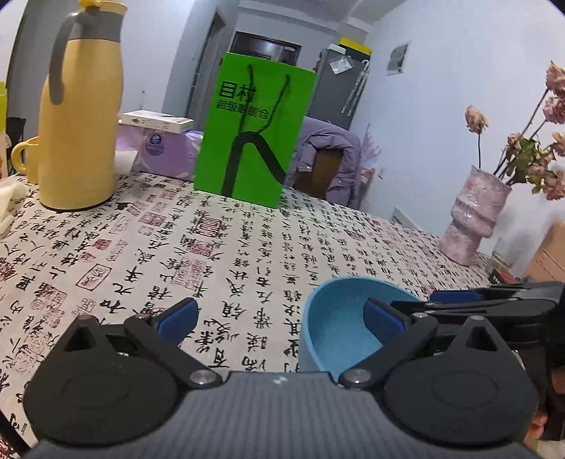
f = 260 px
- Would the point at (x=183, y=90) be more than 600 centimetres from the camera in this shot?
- no
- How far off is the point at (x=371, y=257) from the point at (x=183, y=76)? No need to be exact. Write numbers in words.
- three hundred three centimetres
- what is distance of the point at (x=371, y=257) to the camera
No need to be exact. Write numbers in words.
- forty-five centimetres
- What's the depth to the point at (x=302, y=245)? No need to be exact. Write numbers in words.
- forty-two centimetres
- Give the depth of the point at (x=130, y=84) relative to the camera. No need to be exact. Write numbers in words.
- two hundred eight centimetres
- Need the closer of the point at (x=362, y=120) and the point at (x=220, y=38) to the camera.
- the point at (x=362, y=120)
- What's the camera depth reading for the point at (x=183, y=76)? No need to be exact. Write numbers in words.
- two hundred forty-seven centimetres
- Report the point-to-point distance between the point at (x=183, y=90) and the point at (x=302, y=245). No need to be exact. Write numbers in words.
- three hundred nine centimetres
